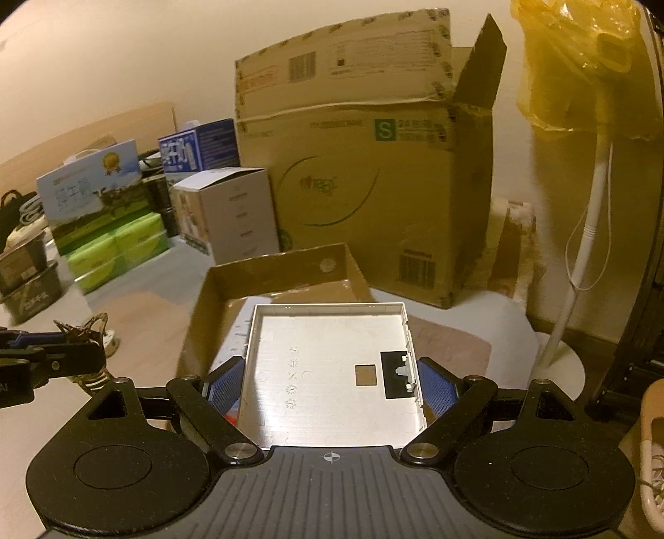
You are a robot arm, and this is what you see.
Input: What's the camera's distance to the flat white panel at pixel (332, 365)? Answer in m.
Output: I'd say 0.141 m.
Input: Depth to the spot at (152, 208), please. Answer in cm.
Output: 68.8 cm or so.
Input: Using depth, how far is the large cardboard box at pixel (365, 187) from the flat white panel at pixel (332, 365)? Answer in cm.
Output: That's roughly 30.7 cm.
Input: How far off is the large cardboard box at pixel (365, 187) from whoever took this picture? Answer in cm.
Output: It's 39.4 cm away.
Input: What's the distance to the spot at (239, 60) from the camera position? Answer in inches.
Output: Maybe 17.1 in.
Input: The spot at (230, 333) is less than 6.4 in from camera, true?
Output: no
